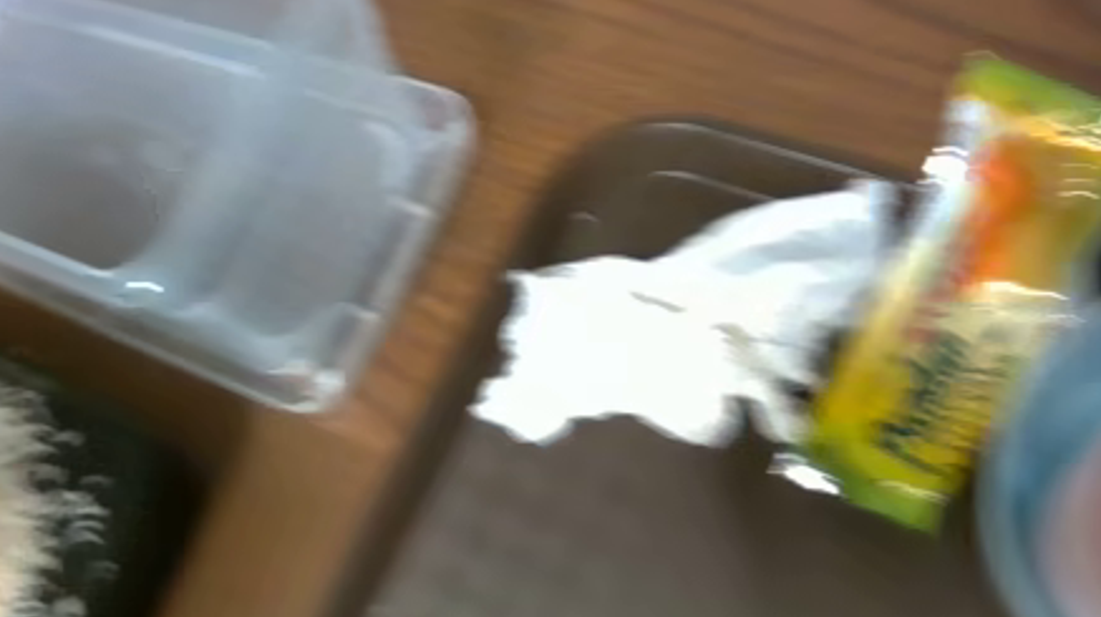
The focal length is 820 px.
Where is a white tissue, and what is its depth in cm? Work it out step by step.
Position in the image: (671, 336)
Endpoints: (479, 393), (851, 305)
Size in the image = √((851 − 479)² + (393 − 305)²) = 382 px
True size ≈ 11.5 cm
Distance from the camera = focal length × true size ÷ size in the image = 820 × 11.5 ÷ 382 = 24.7 cm
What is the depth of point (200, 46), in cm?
36.0
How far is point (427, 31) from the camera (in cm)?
34.4
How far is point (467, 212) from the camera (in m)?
0.315
